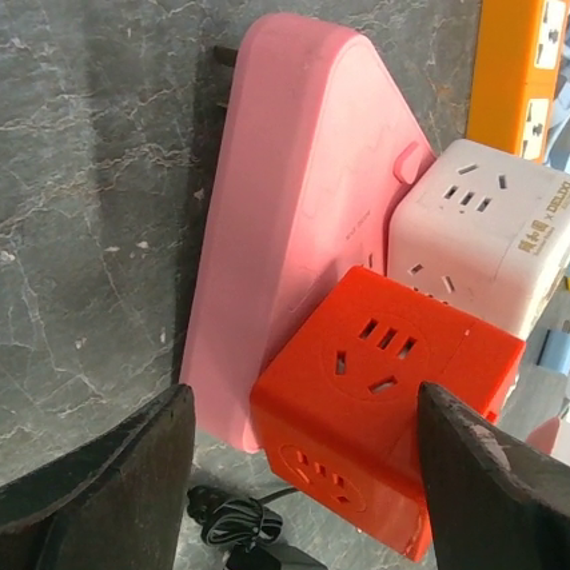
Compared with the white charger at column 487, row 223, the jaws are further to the left in the image.
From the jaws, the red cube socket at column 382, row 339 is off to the right as seen in the photo.
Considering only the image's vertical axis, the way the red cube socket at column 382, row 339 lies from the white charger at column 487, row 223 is down.
